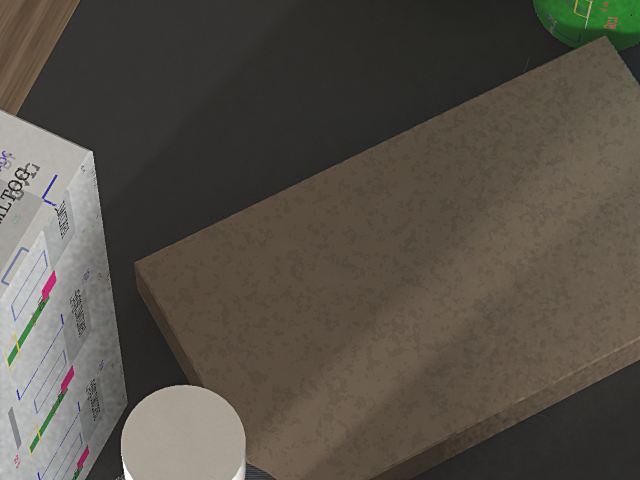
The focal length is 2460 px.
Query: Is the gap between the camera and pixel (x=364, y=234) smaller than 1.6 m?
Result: yes
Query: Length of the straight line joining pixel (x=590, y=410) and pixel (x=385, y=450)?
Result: I'd say 0.087 m.
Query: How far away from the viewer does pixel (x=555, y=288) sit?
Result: Maybe 0.909 m.
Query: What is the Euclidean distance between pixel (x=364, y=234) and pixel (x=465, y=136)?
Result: Approximately 0.057 m.
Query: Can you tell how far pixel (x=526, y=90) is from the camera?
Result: Around 0.943 m.
